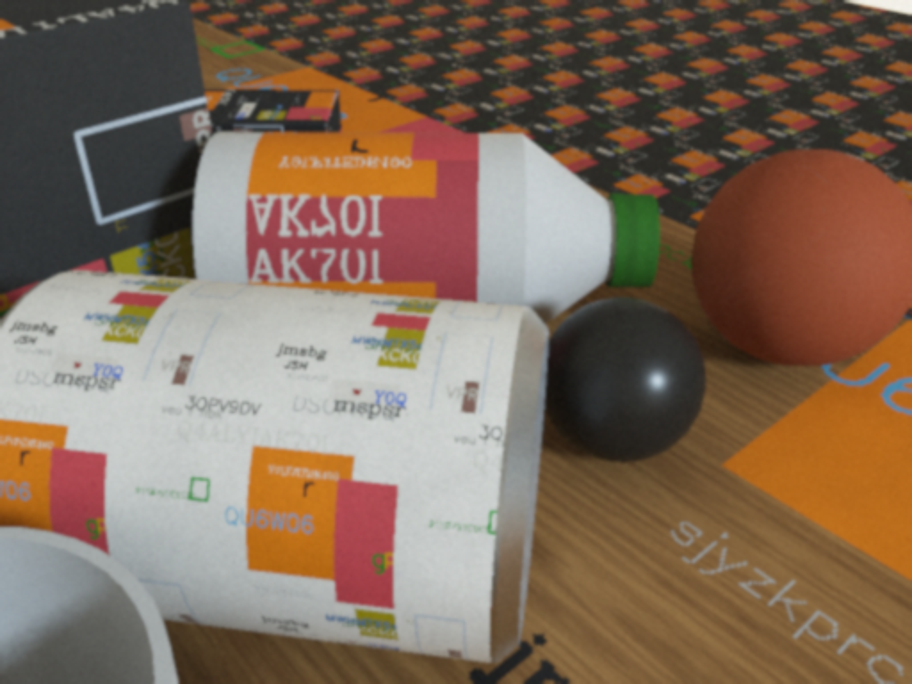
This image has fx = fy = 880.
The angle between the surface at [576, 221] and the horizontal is 57°.
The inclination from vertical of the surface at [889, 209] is 51°.
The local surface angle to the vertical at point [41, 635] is 5°.
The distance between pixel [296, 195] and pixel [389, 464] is 4.8 inches.
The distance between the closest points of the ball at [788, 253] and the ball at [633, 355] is 0.9 inches.
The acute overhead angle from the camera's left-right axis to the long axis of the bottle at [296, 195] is 1°.
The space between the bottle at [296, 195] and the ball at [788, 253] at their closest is 0.5 inches.
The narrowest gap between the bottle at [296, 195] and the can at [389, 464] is 1.2 inches.
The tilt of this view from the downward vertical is 55°.
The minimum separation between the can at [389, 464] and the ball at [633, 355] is 0.4 inches.
